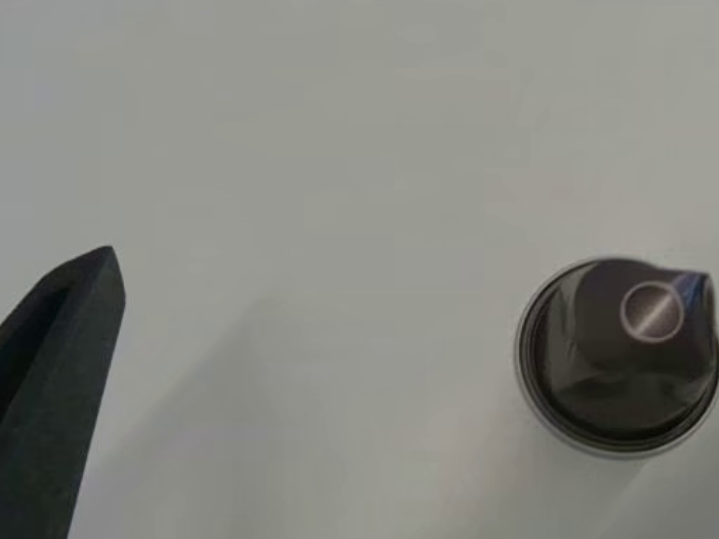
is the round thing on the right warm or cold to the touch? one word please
unknown
How far is the coffee capsule at pixel (621, 358) from where the picture was taken? (Unit: metres)
0.139 metres
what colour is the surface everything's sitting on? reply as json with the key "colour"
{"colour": "light grey"}
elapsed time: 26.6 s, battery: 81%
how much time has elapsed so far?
26.6 seconds
i need the depth for the point at (501, 156)
(Unit: metres)
0.184 metres
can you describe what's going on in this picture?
a dark, shiny coffee capsule sits on a plain pale surface at the right, partly against the edge of the frame. a black pointed gripper finger comes in from the lower left, and there are soft shadows on the surface.
